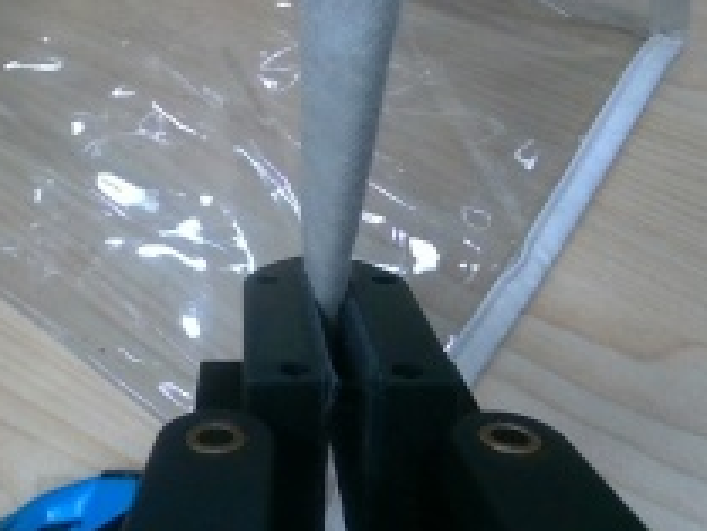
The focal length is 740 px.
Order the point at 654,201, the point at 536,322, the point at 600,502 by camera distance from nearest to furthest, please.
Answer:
the point at 600,502
the point at 536,322
the point at 654,201

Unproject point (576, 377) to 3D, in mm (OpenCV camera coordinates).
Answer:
(57, 29, 202)

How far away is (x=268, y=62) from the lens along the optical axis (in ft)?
0.85

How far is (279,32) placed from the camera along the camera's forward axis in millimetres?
268

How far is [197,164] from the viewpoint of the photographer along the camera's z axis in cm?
23.7

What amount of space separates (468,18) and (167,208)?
12.7 cm

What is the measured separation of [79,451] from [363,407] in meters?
0.13

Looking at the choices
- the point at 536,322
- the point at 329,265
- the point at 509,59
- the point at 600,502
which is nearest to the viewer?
the point at 600,502

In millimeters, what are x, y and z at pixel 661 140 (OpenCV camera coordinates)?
(93, -38, 242)

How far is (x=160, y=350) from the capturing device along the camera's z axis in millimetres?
204

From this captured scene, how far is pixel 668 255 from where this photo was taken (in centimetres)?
22.1

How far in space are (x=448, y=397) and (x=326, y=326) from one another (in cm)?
3.1

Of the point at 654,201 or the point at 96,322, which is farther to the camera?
the point at 654,201

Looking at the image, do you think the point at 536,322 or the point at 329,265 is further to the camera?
the point at 536,322

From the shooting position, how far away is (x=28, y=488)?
0.599ft

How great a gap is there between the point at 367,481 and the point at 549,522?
0.02 meters

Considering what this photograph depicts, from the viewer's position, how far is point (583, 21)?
0.27 m

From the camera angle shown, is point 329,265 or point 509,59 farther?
point 509,59

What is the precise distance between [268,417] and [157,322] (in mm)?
138

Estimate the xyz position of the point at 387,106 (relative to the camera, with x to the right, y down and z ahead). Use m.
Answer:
(0.010, -0.053, 0.250)

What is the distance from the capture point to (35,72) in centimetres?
25.9

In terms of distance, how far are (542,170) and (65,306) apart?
0.494 ft

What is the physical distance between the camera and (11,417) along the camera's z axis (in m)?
0.19
